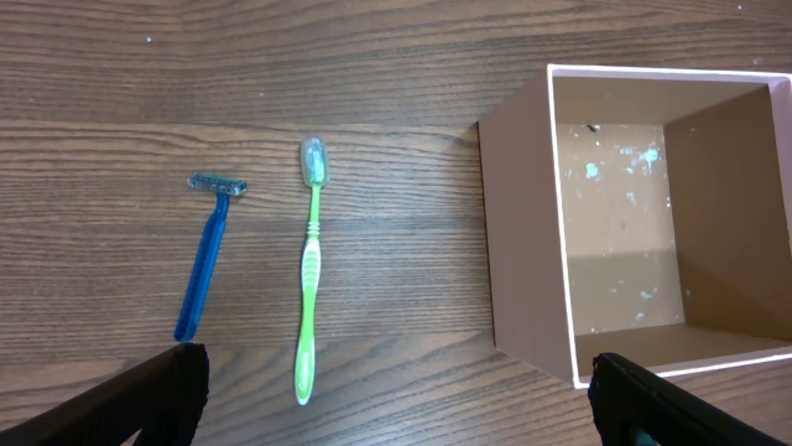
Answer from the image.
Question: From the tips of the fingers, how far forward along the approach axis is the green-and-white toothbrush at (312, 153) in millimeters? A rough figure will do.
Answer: 202 mm.

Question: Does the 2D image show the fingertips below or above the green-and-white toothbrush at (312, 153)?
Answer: Below.

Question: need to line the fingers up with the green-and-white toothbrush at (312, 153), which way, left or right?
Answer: Left.

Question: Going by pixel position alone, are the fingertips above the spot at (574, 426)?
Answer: Yes.

